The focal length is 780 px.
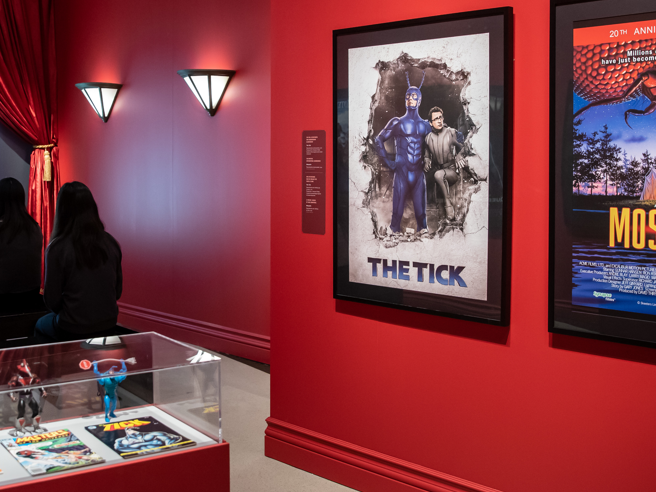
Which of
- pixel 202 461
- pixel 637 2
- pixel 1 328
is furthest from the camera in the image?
pixel 1 328

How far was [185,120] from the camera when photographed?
593cm

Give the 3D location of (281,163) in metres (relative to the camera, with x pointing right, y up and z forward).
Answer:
(-0.23, 0.41, 3.78)

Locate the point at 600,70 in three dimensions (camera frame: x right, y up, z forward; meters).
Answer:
(0.90, 0.59, 2.67)

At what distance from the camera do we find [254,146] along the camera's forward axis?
5.46 metres

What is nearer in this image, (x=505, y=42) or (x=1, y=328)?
(x=505, y=42)

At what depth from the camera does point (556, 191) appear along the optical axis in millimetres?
2818

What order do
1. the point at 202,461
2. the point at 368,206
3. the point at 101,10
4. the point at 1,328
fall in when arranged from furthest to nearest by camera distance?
the point at 101,10
the point at 1,328
the point at 368,206
the point at 202,461

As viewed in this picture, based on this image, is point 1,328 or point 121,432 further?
point 1,328

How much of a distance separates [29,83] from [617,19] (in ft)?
19.2

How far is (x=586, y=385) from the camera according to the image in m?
2.85

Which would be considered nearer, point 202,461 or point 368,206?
point 202,461

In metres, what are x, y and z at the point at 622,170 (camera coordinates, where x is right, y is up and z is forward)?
(0.96, 0.25, 2.65)

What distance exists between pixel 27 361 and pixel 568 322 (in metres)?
1.82

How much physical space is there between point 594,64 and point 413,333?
128 centimetres

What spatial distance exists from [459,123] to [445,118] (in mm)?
65

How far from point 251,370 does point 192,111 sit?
2.00m

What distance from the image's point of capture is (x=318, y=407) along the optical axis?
12.2 ft

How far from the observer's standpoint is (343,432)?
11.9 feet

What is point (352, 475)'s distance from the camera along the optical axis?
3558mm

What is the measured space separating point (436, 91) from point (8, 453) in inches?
80.2

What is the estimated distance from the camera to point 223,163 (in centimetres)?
568

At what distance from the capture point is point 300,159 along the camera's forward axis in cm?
368
